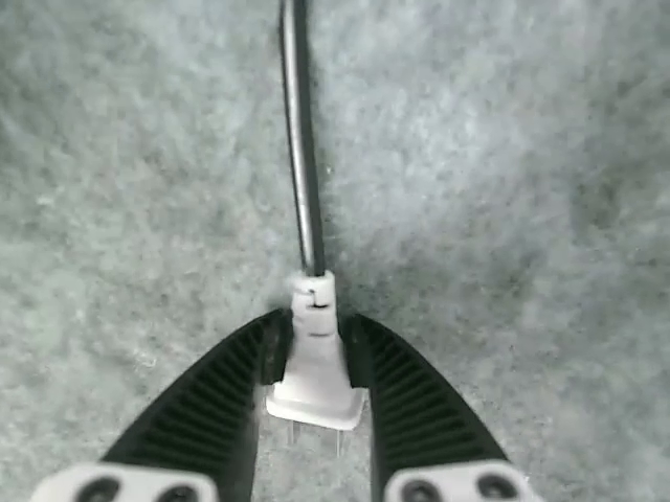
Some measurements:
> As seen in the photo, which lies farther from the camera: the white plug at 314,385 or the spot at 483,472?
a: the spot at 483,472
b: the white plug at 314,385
b
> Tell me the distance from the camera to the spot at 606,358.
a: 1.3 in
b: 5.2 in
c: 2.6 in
b
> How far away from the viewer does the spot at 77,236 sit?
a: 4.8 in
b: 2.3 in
a
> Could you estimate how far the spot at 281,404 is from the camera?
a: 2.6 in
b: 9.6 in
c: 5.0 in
c
